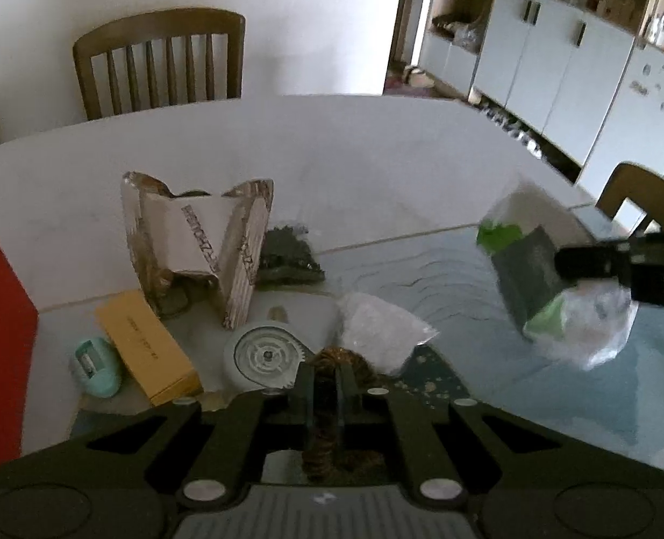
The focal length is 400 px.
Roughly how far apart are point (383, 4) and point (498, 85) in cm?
143.7

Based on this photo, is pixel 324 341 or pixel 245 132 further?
pixel 245 132

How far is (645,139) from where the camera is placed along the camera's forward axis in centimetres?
136.5

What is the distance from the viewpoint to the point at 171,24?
81.3 centimetres

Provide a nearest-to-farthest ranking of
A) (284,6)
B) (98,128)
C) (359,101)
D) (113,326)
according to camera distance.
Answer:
(113,326) < (98,128) < (359,101) < (284,6)

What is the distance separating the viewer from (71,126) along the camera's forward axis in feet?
1.33

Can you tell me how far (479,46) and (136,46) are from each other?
85.62 inches

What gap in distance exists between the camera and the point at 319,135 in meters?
0.43

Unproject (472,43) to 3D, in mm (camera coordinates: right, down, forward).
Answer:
(933, -1488, 2237)

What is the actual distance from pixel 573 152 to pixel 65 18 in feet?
7.41

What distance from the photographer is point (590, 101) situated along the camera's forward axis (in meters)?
1.60

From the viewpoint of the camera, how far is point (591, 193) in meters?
1.76

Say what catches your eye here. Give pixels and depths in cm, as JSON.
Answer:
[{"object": "yellow box", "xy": [145, 342], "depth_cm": 19.4}, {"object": "mint sharpener", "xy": [94, 366], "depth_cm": 18.9}, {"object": "white round disc", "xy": [263, 356], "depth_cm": 21.8}, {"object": "white crumpled packet", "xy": [376, 326], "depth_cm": 23.2}, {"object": "silver foil bag", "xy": [199, 240], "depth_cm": 22.4}, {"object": "dark packet", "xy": [287, 256], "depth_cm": 26.7}]

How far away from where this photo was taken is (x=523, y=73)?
194.6 centimetres

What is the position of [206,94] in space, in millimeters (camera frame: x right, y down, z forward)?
(-343, -486, 1000)

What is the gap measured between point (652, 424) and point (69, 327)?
16.83 inches

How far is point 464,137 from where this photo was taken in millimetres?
477

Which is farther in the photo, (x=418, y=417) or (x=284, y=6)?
(x=284, y=6)
